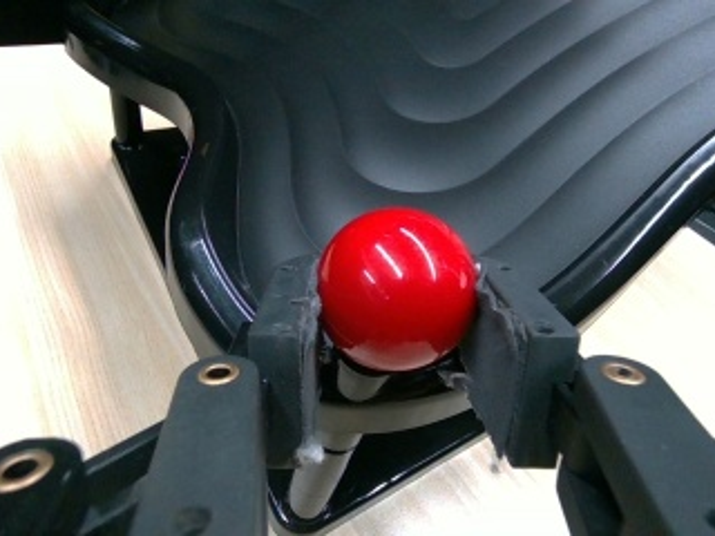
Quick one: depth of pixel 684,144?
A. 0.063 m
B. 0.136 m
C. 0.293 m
B.
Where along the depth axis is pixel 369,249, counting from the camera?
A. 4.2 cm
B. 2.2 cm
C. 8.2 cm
C.
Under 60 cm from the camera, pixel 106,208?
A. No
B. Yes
B.
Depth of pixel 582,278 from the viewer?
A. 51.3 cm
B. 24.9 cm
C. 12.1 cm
C.
